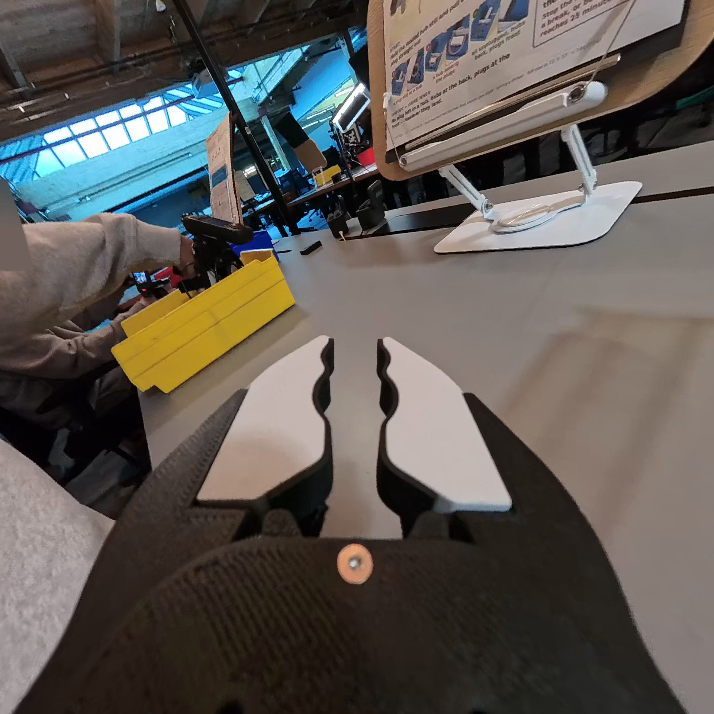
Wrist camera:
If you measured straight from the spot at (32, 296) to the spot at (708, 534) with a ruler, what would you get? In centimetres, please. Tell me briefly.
Close to 65.7 cm.
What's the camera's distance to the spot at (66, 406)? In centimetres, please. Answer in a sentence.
The spot at (66, 406) sits about 93.2 cm away.
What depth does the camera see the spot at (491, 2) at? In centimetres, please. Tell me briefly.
Depth: 28.3 cm.
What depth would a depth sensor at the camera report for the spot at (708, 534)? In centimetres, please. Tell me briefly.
Around 12.6 cm.
